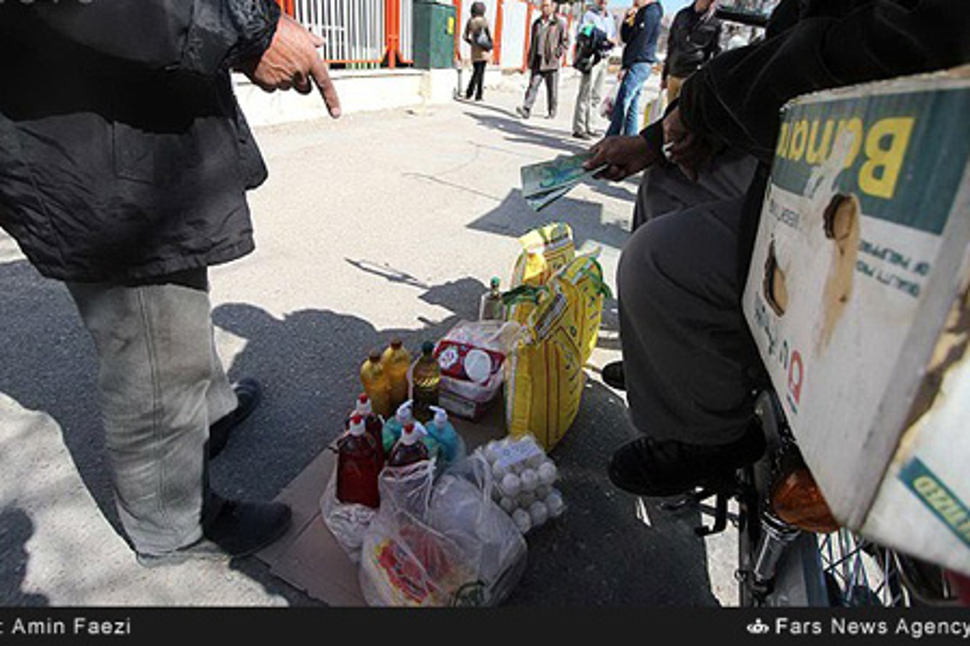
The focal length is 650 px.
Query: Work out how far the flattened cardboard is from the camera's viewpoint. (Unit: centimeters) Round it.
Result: 122 centimetres
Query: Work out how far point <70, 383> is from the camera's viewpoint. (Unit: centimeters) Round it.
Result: 158 centimetres
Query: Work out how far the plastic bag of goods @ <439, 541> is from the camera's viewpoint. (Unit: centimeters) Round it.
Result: 107 centimetres
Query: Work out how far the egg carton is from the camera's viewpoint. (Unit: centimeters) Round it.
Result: 125 centimetres
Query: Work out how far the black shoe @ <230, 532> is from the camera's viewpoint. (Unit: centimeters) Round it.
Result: 117 centimetres
